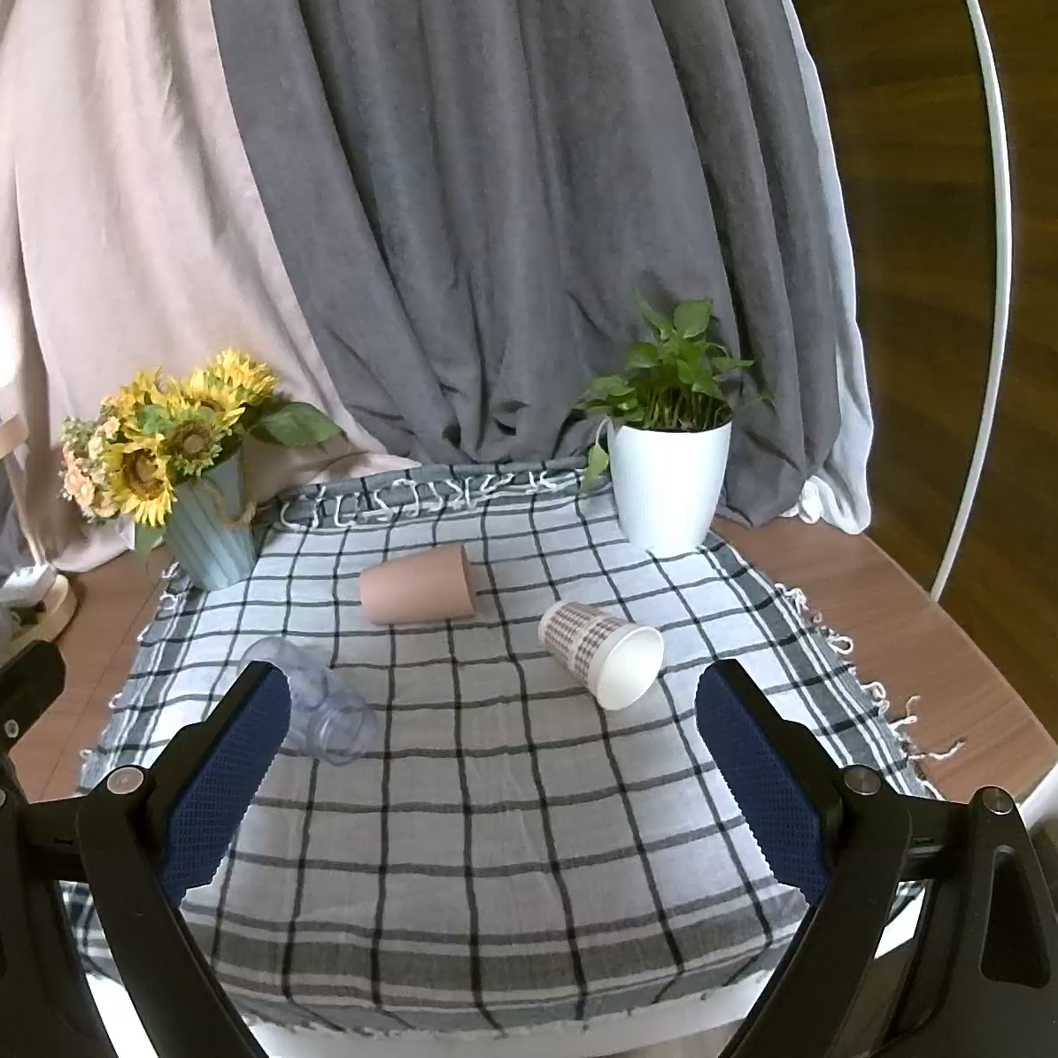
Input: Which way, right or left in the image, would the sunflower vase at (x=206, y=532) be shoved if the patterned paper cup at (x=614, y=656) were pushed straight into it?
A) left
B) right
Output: A
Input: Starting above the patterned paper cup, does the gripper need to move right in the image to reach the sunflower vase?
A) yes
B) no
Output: B
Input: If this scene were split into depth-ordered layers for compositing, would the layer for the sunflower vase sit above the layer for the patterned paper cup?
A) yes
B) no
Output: B
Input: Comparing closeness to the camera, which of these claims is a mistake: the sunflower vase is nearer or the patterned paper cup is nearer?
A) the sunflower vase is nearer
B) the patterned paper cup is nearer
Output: A
